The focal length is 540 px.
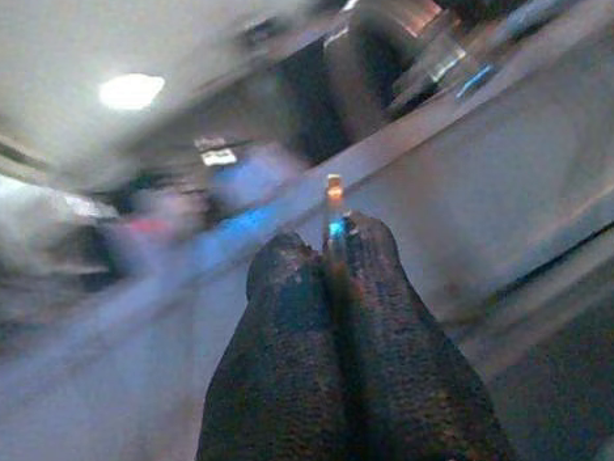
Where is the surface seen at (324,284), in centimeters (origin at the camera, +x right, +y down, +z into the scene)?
(0.2, 0.9, 8.2)

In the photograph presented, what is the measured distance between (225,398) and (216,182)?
20.23 inches

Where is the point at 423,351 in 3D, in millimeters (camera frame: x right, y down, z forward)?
(14, 15, 66)

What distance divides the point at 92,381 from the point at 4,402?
0.09 m

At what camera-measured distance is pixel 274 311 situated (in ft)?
0.23

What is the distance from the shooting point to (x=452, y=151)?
0.59 meters

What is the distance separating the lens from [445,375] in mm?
64

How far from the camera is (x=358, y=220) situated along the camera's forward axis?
97 mm

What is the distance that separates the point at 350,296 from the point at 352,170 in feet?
1.59

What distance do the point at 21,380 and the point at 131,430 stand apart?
11.9 cm

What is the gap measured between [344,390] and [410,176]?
528 mm

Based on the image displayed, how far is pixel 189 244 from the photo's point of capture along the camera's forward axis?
546mm

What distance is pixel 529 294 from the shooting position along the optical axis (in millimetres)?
590

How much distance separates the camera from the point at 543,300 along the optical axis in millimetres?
567

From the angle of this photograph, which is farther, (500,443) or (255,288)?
(255,288)

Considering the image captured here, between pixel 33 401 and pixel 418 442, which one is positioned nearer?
pixel 418 442

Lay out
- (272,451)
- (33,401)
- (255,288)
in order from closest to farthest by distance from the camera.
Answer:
(272,451) → (255,288) → (33,401)

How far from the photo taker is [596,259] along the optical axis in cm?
57.7

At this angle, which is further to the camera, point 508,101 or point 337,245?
point 508,101

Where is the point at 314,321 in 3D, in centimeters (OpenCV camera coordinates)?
(0.1, 1.2, 7.1)

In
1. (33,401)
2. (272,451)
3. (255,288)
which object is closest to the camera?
(272,451)

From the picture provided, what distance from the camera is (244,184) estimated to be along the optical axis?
534 mm

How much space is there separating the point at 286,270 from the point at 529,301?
21.91 inches
